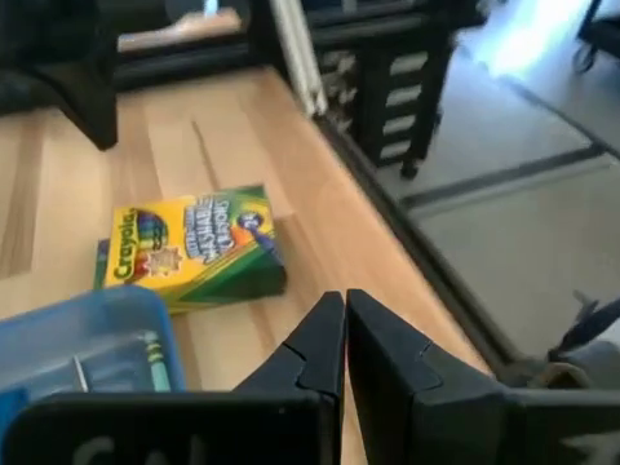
Q: Pushing it away from the image centre, which direction does the crayon box @ [191, 249] go: left or right?
A: Left
Q: If the camera turned toward the crayon box @ [191, 249] and badly overshot, from which edge of the view would the crayon box @ [191, 249] leave, left or right?
A: Right
